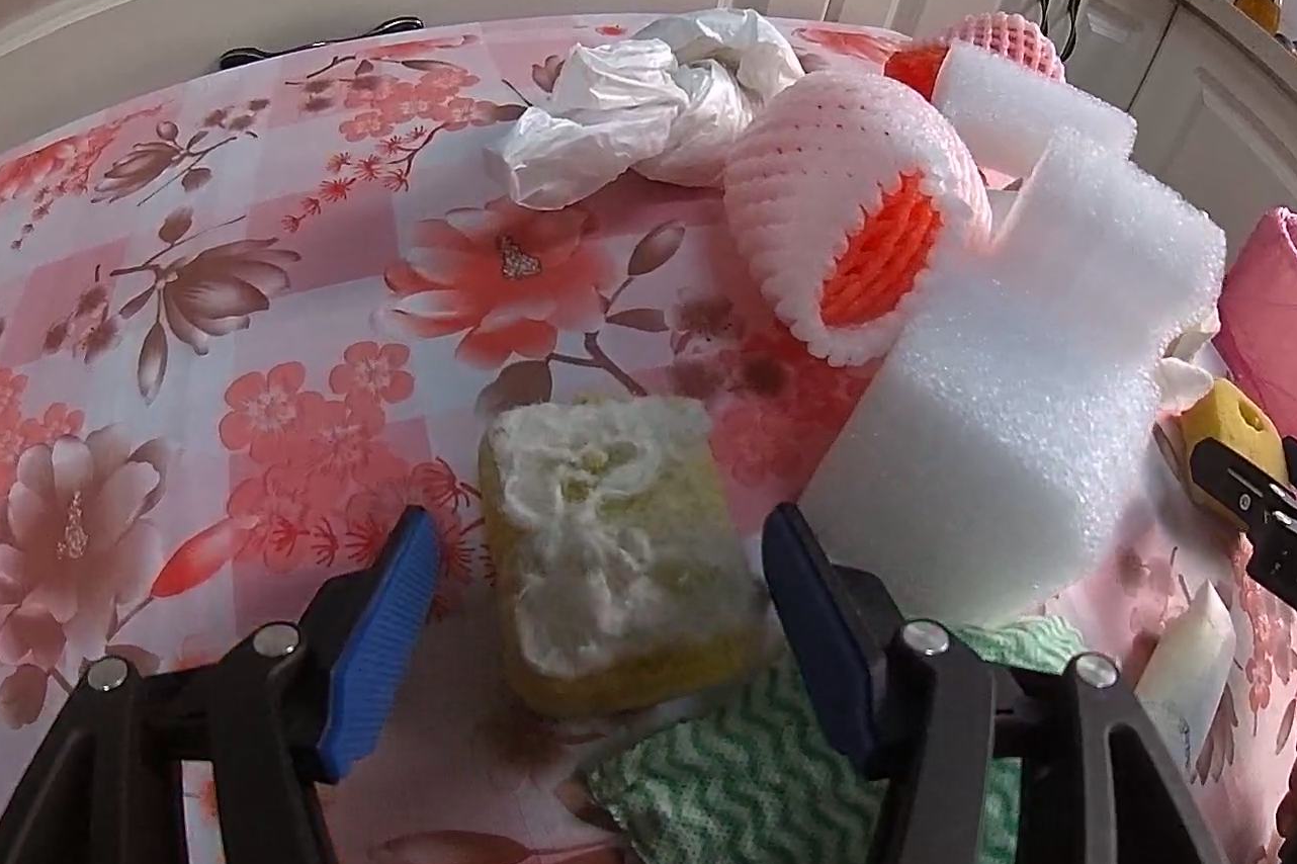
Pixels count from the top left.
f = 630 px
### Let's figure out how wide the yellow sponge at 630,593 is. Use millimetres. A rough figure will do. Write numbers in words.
Forty-eight millimetres.

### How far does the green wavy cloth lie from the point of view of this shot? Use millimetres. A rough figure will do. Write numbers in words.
One hundred millimetres.

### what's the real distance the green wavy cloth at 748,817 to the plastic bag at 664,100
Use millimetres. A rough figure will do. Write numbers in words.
One hundred ninety-four millimetres.

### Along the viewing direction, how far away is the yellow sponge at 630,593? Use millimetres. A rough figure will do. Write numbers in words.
One hundred eight millimetres.

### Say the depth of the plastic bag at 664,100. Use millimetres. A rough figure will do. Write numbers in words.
One hundred eighty-four millimetres.

